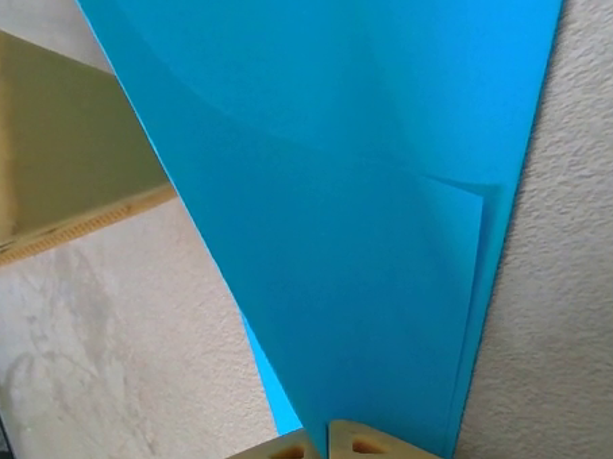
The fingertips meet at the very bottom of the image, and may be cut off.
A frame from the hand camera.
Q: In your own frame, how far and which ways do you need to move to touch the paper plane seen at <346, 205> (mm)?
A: Roughly 2 mm to the right, 38 mm up and 20 mm forward.
